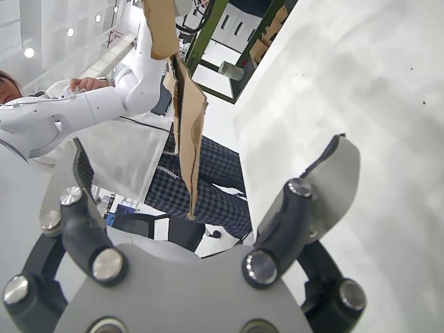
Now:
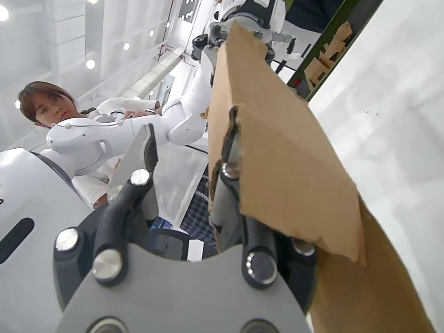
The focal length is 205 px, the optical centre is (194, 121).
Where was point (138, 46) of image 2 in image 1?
[83, 33]
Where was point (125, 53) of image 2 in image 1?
[69, 40]
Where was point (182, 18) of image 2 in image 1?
[131, 3]
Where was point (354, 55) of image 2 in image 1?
[287, 30]
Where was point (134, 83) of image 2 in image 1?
[82, 72]
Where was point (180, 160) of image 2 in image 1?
[139, 138]
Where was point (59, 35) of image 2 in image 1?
out of view
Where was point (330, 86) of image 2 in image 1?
[270, 58]
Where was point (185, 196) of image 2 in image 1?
[147, 172]
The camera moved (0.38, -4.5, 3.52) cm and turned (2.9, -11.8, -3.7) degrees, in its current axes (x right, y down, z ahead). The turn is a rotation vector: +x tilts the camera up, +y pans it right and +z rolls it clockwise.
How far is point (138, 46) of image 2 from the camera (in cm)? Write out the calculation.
Same point in image 1: (83, 33)
Lens distortion: small
With the camera's turn undone = (83, 33) rotated by (-2.9, 11.8, 3.7) degrees = (139, 46)
Disparity in x = 139 - 138 = 1 px, too small to triangulate
Depth ≈ 590.5 cm
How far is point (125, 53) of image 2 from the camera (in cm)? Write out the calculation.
Same point in image 1: (69, 40)
Lens distortion: small
With the camera's turn undone = (69, 40) rotated by (-2.9, 11.8, 3.7) degrees = (127, 53)
Disparity in x = 127 - 125 = 2 px, too small to triangulate
Depth ≈ 554.0 cm
